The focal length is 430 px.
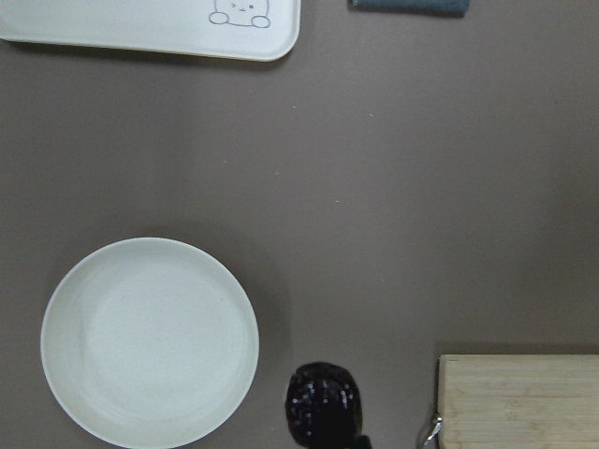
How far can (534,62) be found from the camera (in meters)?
0.45

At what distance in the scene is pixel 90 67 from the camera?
1.379 feet

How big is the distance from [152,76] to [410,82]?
0.846 feet

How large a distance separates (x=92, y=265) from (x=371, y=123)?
0.991ft

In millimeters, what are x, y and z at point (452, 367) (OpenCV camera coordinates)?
(151, 144, 431)

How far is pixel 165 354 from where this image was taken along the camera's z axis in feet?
1.39

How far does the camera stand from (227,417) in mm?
405

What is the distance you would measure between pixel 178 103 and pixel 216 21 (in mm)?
89

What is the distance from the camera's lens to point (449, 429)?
432 millimetres

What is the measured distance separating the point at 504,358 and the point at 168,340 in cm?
33.6

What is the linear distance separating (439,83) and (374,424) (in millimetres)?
354

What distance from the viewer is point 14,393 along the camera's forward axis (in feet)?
1.38

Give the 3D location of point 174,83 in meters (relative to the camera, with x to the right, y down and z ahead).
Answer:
(-0.124, -0.137, 0.426)

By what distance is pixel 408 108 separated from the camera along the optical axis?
0.44 meters

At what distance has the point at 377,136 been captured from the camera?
439 mm

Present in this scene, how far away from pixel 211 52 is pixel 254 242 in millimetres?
190

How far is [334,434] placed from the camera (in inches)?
6.67

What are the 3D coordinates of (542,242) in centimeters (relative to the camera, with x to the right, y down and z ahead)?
(25.2, 2.1, 45.2)
